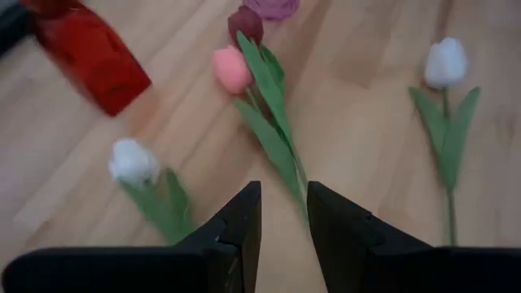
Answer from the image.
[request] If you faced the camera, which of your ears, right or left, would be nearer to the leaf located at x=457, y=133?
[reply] left
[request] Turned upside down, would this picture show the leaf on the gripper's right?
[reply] no
